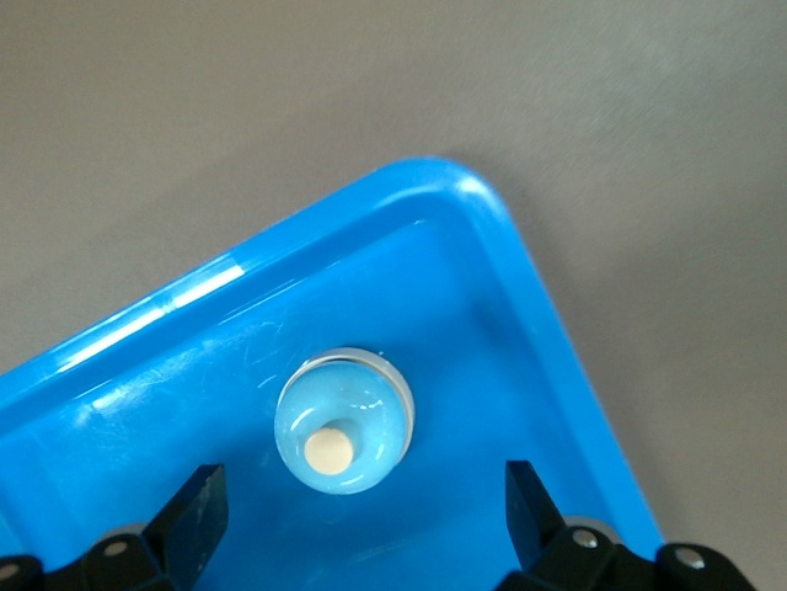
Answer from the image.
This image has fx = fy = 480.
Query: how wide would u say the bell is
Result: Roughly 6.4 centimeters
Query: Quick one: depth of the bell?
Result: Roughly 19.5 centimeters
